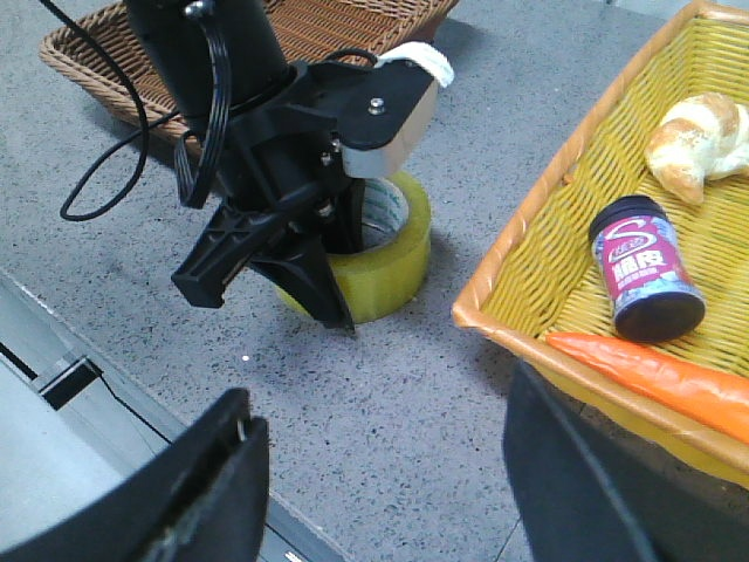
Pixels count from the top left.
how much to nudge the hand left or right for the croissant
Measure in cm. right: 22.1
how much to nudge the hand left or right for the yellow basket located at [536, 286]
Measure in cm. right: 9.3
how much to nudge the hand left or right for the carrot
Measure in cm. right: 16.1
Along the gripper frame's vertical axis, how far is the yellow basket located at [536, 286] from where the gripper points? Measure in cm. down: 5.9
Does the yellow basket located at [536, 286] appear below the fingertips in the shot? no
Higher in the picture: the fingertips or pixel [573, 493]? the fingertips
